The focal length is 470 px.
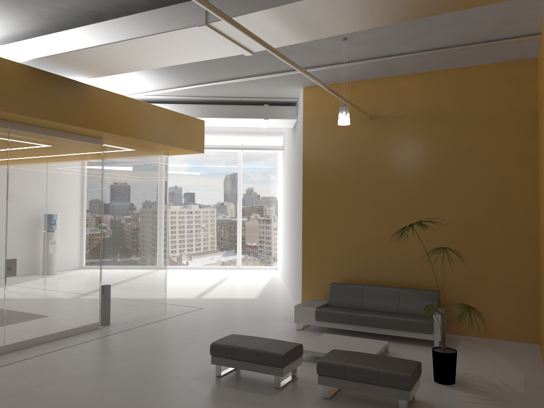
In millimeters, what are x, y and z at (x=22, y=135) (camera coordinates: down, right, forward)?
(-997, -3642, 6880)

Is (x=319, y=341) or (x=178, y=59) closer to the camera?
(x=178, y=59)

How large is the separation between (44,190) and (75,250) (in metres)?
1.12

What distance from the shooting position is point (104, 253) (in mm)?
8235

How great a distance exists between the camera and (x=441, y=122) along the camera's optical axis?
8.08 m

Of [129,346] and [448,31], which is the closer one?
[448,31]

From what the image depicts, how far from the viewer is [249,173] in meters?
17.3

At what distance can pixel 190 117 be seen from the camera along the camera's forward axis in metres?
9.62

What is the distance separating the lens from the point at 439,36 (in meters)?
6.60

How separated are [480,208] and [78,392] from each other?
21.2 feet

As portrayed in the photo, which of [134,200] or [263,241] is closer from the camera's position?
[134,200]

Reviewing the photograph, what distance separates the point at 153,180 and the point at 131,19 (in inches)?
167

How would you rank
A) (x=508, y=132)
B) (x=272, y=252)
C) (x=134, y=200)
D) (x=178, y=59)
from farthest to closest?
(x=272, y=252) → (x=134, y=200) → (x=508, y=132) → (x=178, y=59)

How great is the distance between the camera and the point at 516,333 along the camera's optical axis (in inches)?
294

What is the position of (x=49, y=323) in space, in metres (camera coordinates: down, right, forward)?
(1.84, -3.43, 7.27)

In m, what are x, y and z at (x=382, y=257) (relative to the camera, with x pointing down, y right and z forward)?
(0.97, 1.99, 8.48)

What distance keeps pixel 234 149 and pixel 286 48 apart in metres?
7.67

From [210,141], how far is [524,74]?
10.5 m

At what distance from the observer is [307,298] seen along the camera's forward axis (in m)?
9.13

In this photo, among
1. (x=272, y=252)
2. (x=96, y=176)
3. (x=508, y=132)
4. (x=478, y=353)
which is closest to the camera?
(x=478, y=353)

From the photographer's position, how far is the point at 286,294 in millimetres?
11866

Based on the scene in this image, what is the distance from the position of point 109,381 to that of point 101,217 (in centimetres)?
338

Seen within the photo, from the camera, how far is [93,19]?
20.1 ft
